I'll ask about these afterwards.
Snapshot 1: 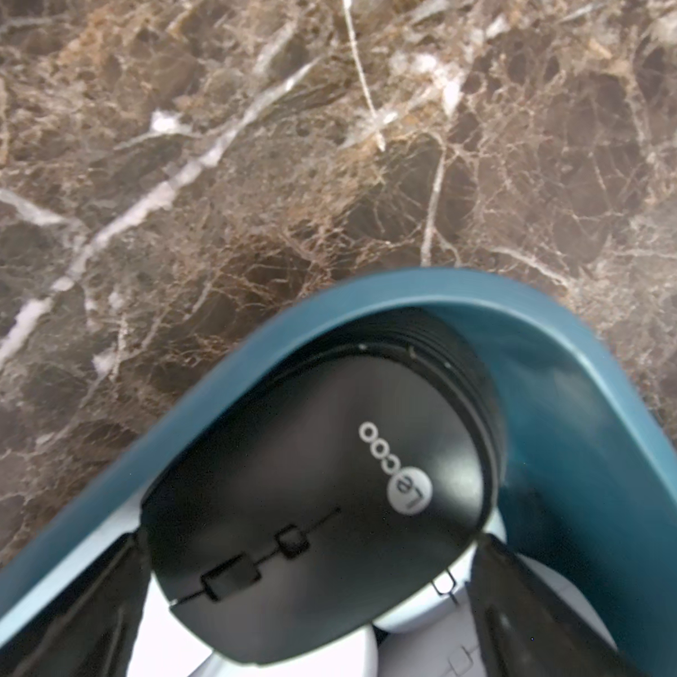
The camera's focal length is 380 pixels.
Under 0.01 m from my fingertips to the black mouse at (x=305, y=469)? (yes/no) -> no
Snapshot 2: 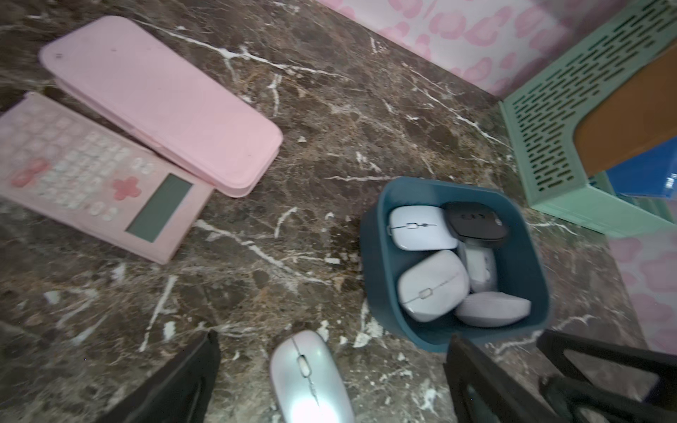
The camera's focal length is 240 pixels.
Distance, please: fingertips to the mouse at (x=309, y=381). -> 0.137 m
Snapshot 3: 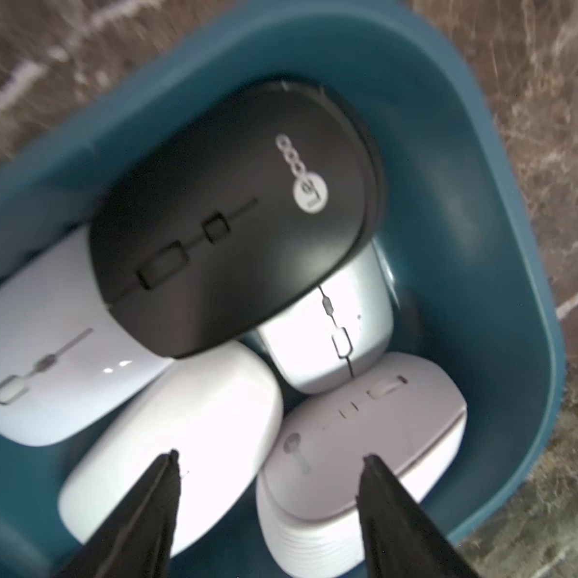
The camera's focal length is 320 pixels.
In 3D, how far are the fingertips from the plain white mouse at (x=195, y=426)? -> 0.040 m
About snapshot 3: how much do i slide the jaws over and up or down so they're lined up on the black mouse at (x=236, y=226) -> left by 0.009 m, then up by 0.062 m
